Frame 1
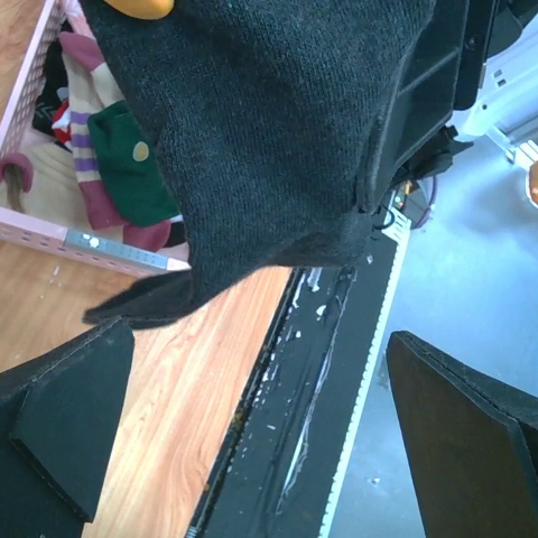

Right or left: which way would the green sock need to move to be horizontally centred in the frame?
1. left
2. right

2.

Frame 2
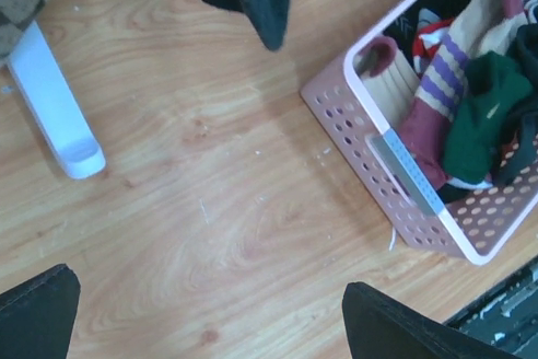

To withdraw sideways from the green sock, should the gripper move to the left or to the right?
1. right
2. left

2.

